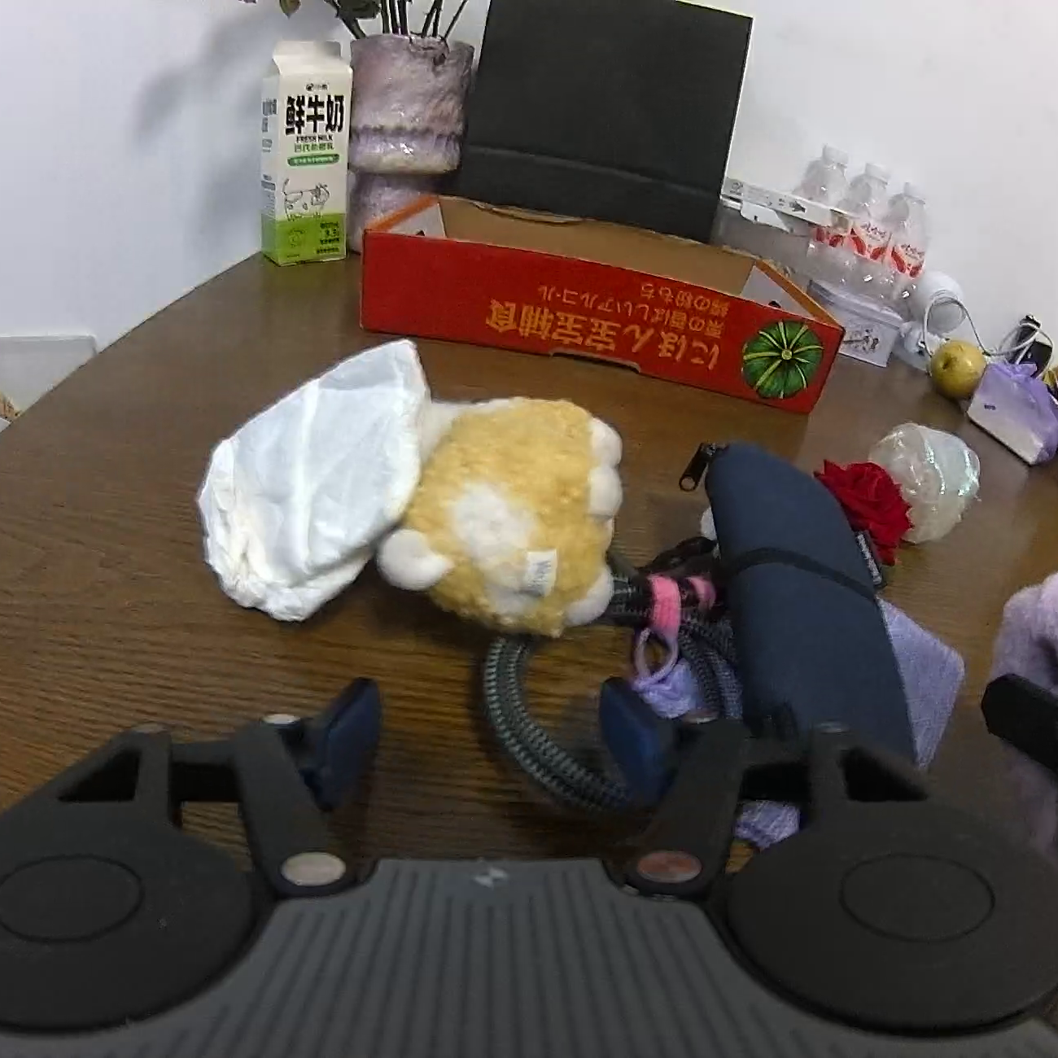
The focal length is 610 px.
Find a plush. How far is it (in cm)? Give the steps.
Location: (506, 526)
Edges: (409, 502), (612, 524)
Size in pixels = sqrt((612 - 409)^2 + (524 - 502)^2) = 204 px
Physical size ≈ 5.1 cm
Distance = focal length * physical size / size in pixels = 610 * 5.1 / 204 = 15.2 cm
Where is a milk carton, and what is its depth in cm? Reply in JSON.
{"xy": [308, 89], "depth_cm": 42.2}
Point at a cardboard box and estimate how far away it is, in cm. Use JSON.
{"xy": [456, 269], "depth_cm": 35.5}
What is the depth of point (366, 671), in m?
0.178
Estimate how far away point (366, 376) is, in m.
0.168
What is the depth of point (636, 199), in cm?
51.0
